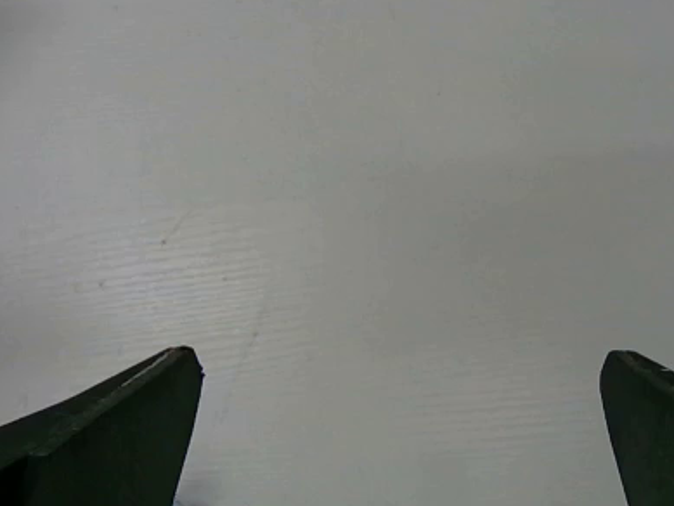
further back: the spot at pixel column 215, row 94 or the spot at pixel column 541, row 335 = spot at pixel column 215, row 94
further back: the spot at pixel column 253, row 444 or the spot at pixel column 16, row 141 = spot at pixel column 16, row 141
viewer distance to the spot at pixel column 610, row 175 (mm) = 340
